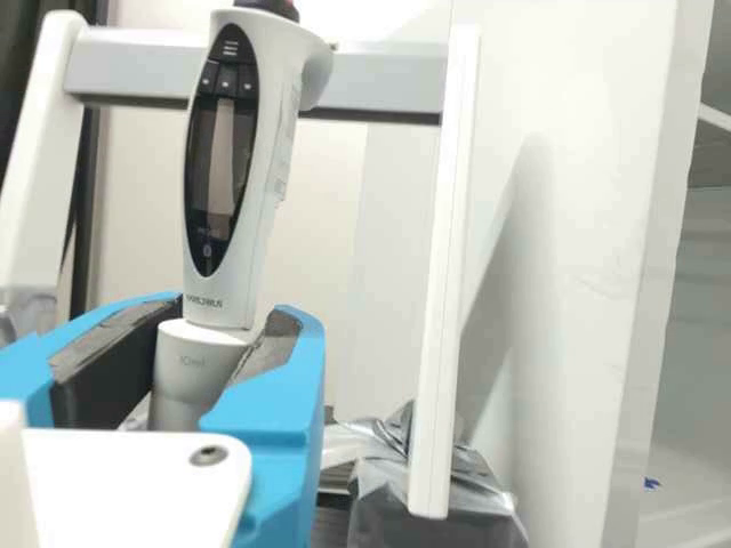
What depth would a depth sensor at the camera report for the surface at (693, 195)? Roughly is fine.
about 525 mm

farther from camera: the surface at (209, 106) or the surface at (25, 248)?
the surface at (25, 248)

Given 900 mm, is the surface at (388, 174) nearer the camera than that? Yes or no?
yes

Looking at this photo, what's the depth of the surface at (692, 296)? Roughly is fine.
about 522 mm

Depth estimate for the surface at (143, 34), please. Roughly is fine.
about 334 mm

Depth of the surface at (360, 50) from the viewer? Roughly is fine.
about 318 mm

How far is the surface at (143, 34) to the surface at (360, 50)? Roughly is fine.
about 146 mm

